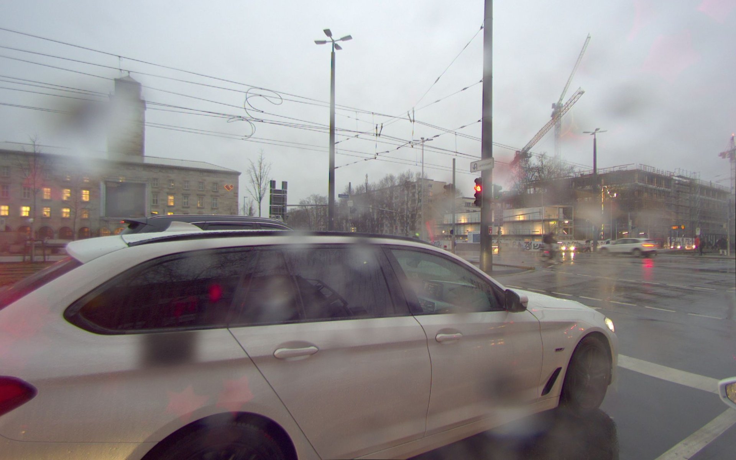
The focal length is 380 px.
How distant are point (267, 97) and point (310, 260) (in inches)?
34.5

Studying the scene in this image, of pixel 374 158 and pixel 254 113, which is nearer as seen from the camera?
pixel 254 113

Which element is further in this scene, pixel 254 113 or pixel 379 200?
pixel 379 200

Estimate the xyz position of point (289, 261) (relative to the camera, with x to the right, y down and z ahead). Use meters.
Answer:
(-0.46, 0.15, 2.11)

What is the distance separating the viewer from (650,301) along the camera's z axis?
825 cm

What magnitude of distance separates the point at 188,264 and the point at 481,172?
1405cm

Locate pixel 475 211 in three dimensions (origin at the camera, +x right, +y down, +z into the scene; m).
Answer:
(4.11, -0.80, 14.88)

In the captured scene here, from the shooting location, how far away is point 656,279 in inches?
480

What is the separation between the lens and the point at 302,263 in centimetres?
220

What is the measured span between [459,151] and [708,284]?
874 cm

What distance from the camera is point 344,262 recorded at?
230cm

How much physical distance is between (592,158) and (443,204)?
133 feet

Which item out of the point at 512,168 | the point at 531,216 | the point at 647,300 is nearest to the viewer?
the point at 647,300

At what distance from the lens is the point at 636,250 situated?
104ft

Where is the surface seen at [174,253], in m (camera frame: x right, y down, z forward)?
(-0.95, 0.10, 1.84)

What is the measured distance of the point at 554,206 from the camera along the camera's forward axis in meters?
76.9

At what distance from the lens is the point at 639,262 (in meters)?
31.6

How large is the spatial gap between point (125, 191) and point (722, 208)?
64892 mm

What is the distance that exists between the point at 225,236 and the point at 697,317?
27.1 feet

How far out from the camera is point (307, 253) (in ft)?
7.25

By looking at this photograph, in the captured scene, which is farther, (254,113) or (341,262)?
(341,262)

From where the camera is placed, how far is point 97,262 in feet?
5.41

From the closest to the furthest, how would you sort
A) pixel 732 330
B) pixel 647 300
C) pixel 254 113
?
1. pixel 254 113
2. pixel 732 330
3. pixel 647 300
